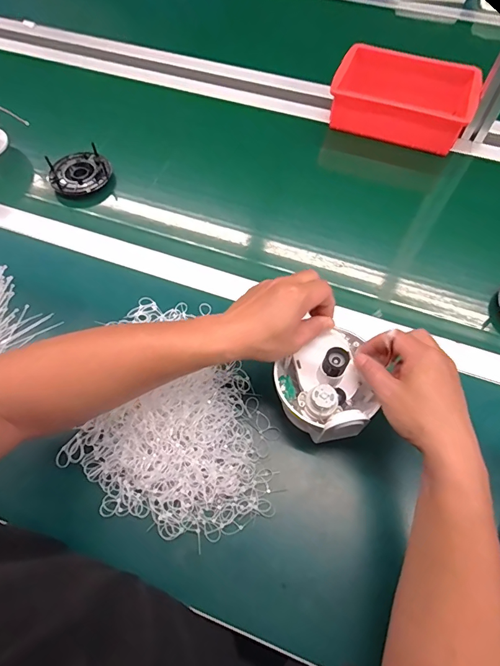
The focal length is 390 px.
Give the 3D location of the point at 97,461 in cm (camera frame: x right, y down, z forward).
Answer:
(-17.0, 14.3, 43.5)

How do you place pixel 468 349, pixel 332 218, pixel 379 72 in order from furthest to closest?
pixel 332 218 → pixel 379 72 → pixel 468 349

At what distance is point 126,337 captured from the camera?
1.159ft

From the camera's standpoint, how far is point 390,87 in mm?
750

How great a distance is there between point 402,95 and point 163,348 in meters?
0.718

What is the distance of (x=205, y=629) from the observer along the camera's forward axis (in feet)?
1.172

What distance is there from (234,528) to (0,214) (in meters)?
0.706

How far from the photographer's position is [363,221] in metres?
0.961

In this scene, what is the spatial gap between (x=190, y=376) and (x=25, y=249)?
0.352m

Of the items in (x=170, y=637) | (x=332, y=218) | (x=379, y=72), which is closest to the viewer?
(x=170, y=637)

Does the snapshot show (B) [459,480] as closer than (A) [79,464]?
Yes

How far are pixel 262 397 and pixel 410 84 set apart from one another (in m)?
0.668

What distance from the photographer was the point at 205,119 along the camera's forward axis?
84.3 cm

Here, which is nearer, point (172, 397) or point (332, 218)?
point (172, 397)

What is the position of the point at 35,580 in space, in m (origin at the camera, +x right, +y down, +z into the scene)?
(-0.153, 0.176, 0.278)

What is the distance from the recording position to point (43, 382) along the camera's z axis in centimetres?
32.5

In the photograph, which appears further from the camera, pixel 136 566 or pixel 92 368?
pixel 136 566

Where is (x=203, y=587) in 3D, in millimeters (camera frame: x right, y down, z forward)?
(-47, 253, 388)

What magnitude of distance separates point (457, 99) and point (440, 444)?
27.34 inches

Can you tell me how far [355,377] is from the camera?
41.9 centimetres

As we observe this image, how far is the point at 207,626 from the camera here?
0.364 metres

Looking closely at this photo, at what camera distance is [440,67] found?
2.323 ft

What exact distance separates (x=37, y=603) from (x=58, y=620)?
0.018 metres
